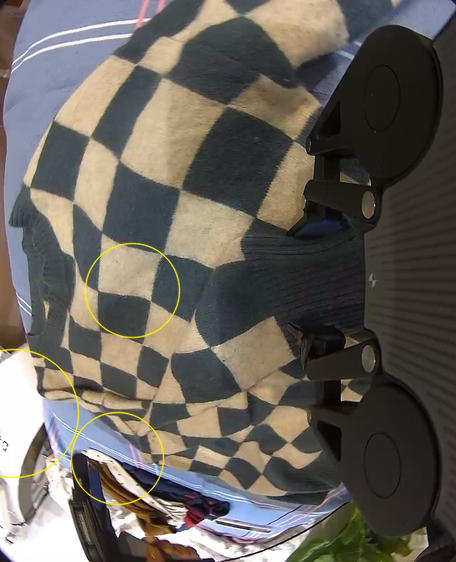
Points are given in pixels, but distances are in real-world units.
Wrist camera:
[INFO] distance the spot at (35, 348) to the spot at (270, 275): 0.34 metres
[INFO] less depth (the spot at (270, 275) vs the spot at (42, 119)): The spot at (270, 275)
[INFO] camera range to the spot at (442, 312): 0.03 metres
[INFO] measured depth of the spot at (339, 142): 0.06 metres
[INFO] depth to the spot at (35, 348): 0.28 metres
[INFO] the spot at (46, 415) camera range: 0.53 metres
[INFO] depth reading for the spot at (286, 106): 0.11 metres
